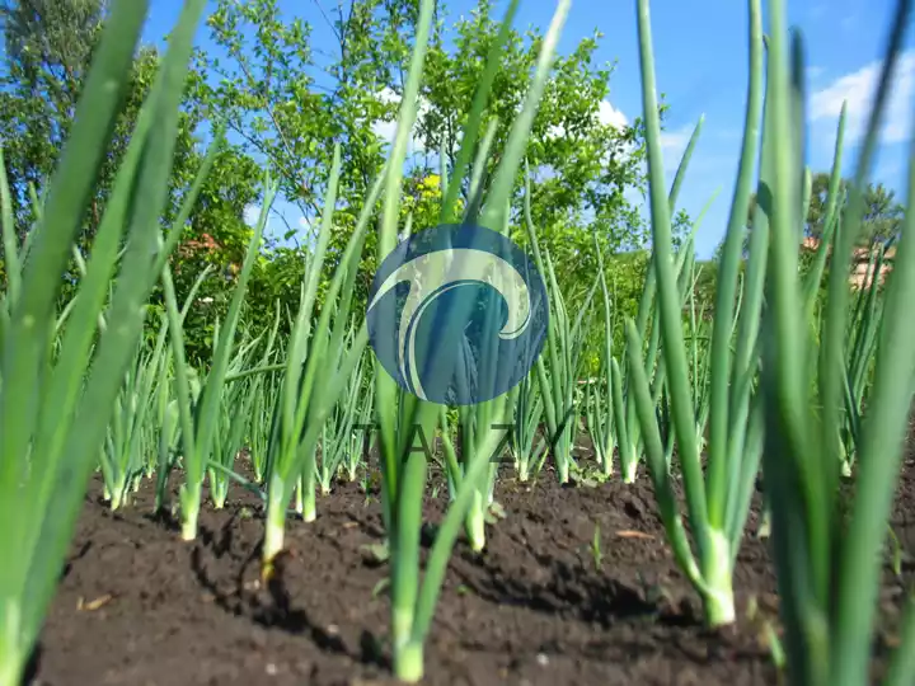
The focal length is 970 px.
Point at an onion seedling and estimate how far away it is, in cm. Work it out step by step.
Location: (313, 366)
Endpoints: (267, 572), (339, 149)
Size in pixels = sqrt((339 - 267)**2 + (572 - 149)**2) = 429 px
True size ~ 28.0 cm
Depth = focal length * true size / size in pixels = 970 * 28.0 / 429 = 63.3 cm
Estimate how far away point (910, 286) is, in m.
0.37
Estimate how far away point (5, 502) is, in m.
0.42
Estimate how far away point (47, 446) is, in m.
0.44
